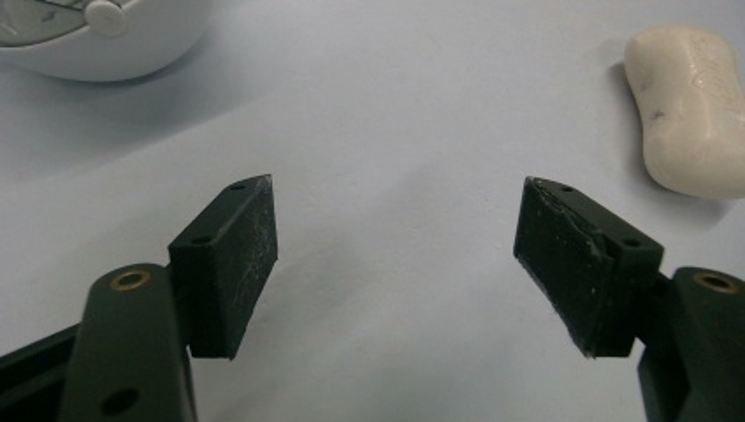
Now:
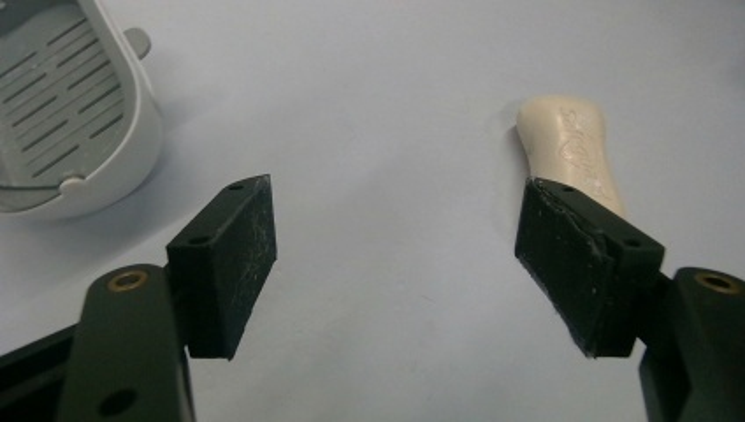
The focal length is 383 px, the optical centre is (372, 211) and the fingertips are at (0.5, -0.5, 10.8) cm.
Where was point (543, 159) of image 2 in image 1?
[670, 90]
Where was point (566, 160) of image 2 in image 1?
[702, 91]
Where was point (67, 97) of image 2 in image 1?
out of view
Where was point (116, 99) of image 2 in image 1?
out of view
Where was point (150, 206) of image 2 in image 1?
[186, 92]
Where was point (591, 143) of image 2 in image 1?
[728, 74]
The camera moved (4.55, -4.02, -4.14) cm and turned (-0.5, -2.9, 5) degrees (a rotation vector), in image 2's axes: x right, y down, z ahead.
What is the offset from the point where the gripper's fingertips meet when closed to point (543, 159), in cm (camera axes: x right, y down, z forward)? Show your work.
In image 1: (670, 90)
Lens distortion: small
Without the rotation = (670, 90) rotated by (0.5, 2.9, -5) degrees = (691, 54)
Disparity in x = 691 - 543 = 148 px
Pixels from centre = 691 - 372 = 319 px
Depth = (focal length * move right - pixels from centre * move ahead) / disparity = (383 * 4.55 - 319 * (-4.14)) / 148 = (1742.65 - (-1320.66)) / 148 = 3063.31 / 148 = 20.7 cm
Right of the camera = (x - centre x) * depth / focal length = (543 - 372) * 20.7 / 383 = 9.2 cm
Down from the camera = (y - centre y) * depth / focal length = (159 - 211) * 20.7 / 383 = -2.8 cm
From the fingertips = (right, down, depth) - fingertips = (9.2, -2.8, 20.7) - (0.5, -0.5, 10.8) = (8.7, -2.3, 9.9) cm
Between the fingers? no
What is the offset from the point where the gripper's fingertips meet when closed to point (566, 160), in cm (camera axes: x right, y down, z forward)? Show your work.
In image 1: (702, 91)
Lens distortion: small
Without the rotation = (702, 91) rotated by (0.5, 2.9, -5) degrees = (726, 51)
Disparity in x = 726 - 566 = 160 px
Pixels from centre = 726 - 372 = 354 px
Depth = (focal length * move right - pixels from centre * move ahead) / disparity = (383 * 4.55 - 354 * (-4.14)) / 160 = (1742.65 - (-1465.56)) / 160 = 3208.21 / 160 = 20.1 cm
Right of the camera = (x - centre x) * depth / focal length = (566 - 372) * 20.1 / 383 = 10.2 cm
Down from the camera = (y - centre y) * depth / focal length = (160 - 211) * 20.1 / 383 = -2.7 cm
From the fingertips = (right, down, depth) - fingertips = (10.2, -2.7, 20.1) - (0.5, -0.5, 10.8) = (9.7, -2.2, 9.3) cm
Between the fingers? no
